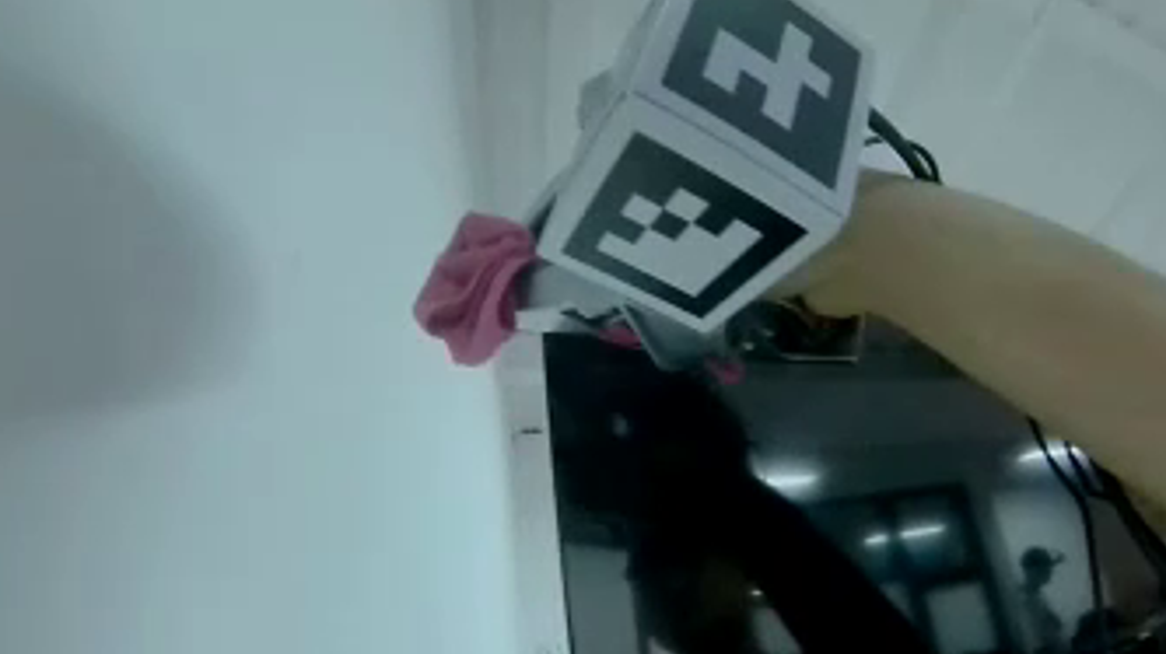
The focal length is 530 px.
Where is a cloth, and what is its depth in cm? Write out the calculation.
Pixel: (463, 306)
Endpoints: (449, 346), (511, 221)
Apparent span = sqrt((511 - 449)^2 + (346 - 221)^2) = 140 px
Physical span ≈ 7.1 cm
Depth = focal length * physical span / apparent span = 530 * 7.1 / 140 = 26.9 cm
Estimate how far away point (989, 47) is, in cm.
120.2
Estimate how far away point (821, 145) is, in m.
0.115
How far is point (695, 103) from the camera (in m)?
0.105
